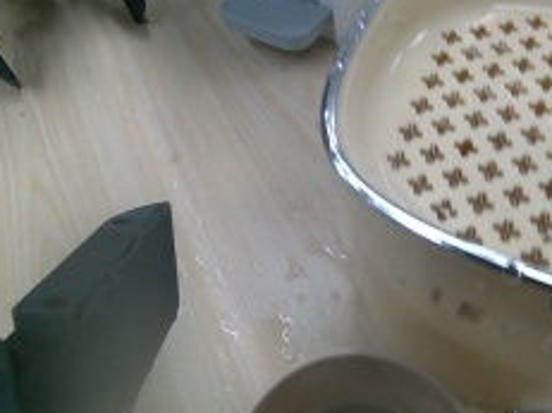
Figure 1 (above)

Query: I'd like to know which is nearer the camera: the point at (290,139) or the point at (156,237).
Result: The point at (156,237)
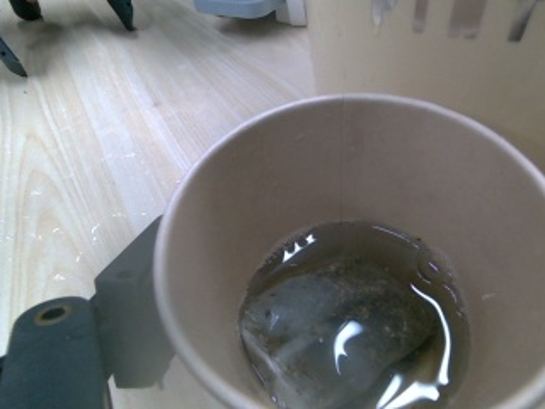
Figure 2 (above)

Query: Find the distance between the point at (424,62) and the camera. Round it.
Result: 4in
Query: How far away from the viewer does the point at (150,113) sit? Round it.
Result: 10in
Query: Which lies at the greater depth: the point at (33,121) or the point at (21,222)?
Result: The point at (33,121)
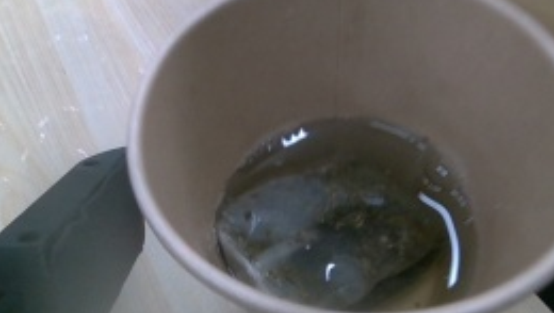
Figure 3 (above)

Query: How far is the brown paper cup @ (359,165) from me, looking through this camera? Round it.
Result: 4in
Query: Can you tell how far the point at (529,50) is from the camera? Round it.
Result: 3in
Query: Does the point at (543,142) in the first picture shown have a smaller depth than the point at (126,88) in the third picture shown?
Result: Yes
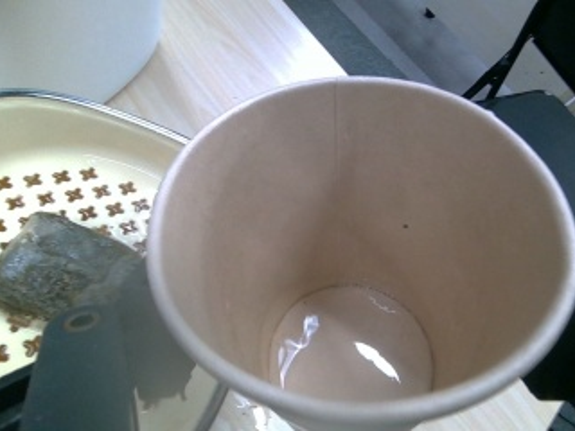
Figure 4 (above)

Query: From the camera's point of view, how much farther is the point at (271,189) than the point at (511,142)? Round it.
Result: 1in
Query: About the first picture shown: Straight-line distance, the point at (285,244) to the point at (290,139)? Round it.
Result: 3in
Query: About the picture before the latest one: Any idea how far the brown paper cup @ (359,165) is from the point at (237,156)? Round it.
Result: 1in
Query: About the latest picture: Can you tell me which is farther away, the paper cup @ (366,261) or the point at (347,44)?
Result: The point at (347,44)
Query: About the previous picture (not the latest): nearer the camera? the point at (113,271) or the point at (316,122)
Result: The point at (113,271)
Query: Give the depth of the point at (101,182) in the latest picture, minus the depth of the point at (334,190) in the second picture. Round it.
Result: 4in
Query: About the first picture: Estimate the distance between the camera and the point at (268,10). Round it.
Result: 13in
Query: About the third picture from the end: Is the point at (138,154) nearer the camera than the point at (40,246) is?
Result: No
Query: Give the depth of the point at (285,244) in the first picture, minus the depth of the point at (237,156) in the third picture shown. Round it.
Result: 7in
